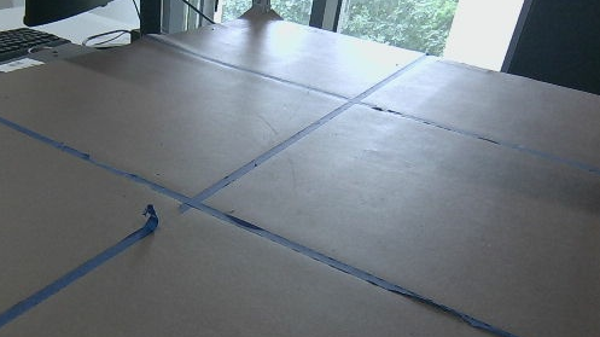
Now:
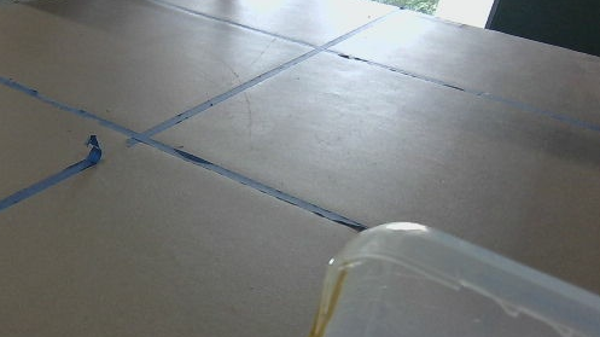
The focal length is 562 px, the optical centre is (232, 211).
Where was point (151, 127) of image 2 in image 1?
[201, 191]
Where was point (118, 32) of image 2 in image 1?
[158, 88]
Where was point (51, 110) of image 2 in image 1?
[104, 175]
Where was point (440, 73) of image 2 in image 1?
[472, 124]
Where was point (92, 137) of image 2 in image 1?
[149, 206]
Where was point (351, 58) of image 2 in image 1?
[385, 111]
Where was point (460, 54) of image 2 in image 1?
[491, 104]
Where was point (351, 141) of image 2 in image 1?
[395, 202]
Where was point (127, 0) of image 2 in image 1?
[163, 54]
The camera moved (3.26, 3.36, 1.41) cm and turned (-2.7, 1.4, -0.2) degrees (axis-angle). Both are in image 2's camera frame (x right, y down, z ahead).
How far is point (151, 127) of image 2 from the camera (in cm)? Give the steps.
Match in image 1: (201, 191)
Lens distortion: small
Without the rotation = (201, 191) rotated by (2.7, -1.4, 0.2) degrees = (187, 164)
Disparity in y = 164 − 127 = 37 px
Pixels from centre = 164 − 211 = -47 px
Depth = (focal length × move down − pixels from centre × move ahead) / disparity = (562 × 3.36 − (-47) × 1.41) / 37 = (1888.32 − (-66.27)) / 37 = 1954.59 / 37 = 52.8 cm
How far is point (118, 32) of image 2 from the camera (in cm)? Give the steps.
Match in image 1: (158, 88)
Lens distortion: small
Without the rotation = (158, 88) rotated by (2.7, -1.4, 0.2) degrees = (144, 59)
Disparity in y = 59 − 32 = 27 px
Pixels from centre = 59 − 211 = -152 px
Depth = (focal length × move down − pixels from centre × move ahead) / disparity = (562 × 3.36 − (-152) × 1.41) / 27 = (1888.32 − (-214.32)) / 27 = 2102.64 / 27 = 77.9 cm
